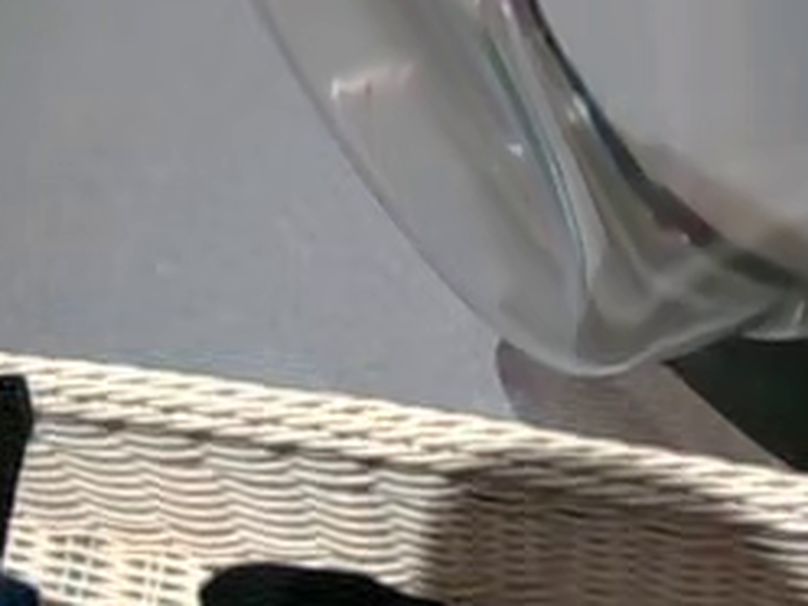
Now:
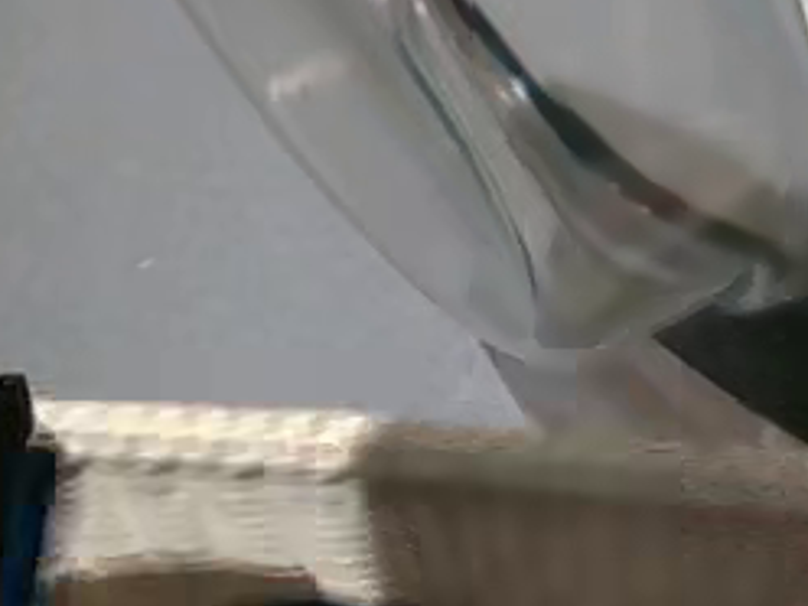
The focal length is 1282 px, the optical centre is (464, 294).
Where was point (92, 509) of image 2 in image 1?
[120, 475]
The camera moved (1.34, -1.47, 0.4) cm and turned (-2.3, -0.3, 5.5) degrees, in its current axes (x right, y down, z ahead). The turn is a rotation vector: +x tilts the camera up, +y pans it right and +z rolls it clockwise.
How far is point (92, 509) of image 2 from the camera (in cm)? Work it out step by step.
In image 1: (120, 475)
Lens distortion: small
With the camera's turn undone = (120, 475) rotated by (2.3, 0.3, -5.5) degrees = (145, 454)
Disparity in y = 454 - 509 = -55 px
Pixels from centre = 454 - 294 = 160 px
Depth = (focal length * move down - pixels from centre * move ahead) / disparity = (1282 * (-1.47) - 160 * 0.4) / (-55) = (-1884.54 - 64) / (-55) = -1948.54 / (-55) = 35.4 cm
